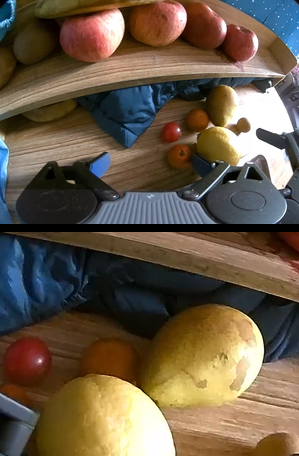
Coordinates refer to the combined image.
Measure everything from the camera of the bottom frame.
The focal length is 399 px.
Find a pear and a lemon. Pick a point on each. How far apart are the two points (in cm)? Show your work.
Pear: at (202, 356), depth ≈ 17.7 cm
Lemon: at (105, 445), depth ≈ 14.0 cm
Gap in the image plane ≈ 5.1 cm
Depth gap = 17.7 − 14.0 = 3.7 cm
Total distance = √(gap in the image plane² + depth gap²) = √(5.1² + 3.7²) = 6.3 cm
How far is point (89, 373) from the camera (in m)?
0.194
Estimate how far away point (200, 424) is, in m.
0.208
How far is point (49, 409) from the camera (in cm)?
15.6
